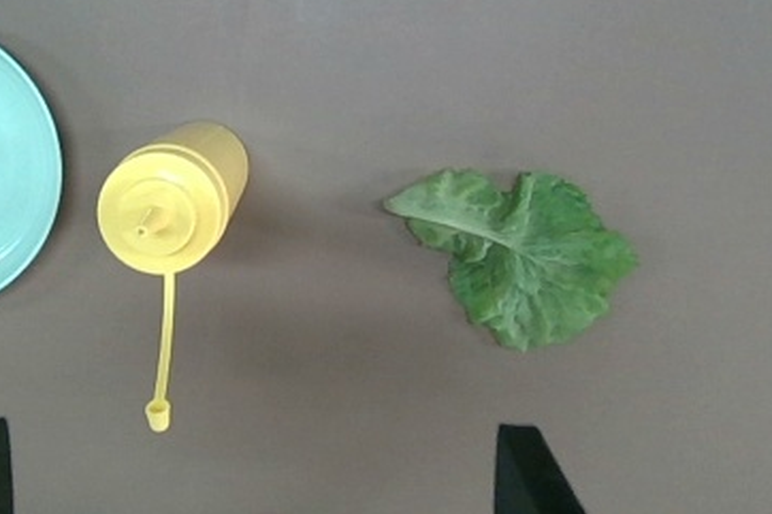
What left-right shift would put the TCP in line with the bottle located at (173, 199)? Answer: 2.2 in to the left.
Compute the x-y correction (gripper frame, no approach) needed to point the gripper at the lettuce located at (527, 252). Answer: 6.1 in to the right and 2.3 in down.
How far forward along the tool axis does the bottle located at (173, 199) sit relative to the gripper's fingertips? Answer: Around 9.5 in.
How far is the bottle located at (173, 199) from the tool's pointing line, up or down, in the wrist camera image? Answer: 0.2 in up.
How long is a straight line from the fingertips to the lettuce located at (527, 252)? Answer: Around 16.5 in.
